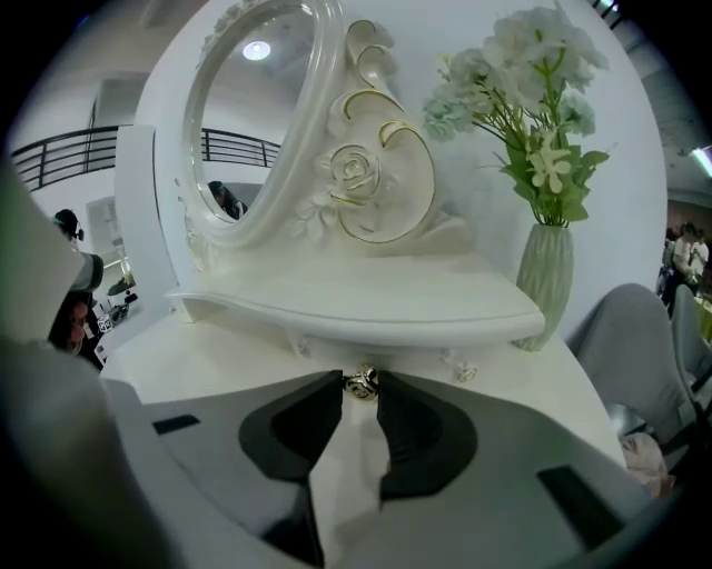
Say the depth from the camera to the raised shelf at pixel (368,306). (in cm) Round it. That's 9 cm.
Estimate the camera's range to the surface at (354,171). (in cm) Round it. That's 15 cm.
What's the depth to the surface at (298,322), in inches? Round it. That's 4 in.
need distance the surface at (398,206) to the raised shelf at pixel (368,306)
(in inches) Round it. Straight line: 5 in.
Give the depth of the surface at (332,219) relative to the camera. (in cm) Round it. 20 cm from the camera.
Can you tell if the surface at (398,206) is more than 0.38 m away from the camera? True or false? false
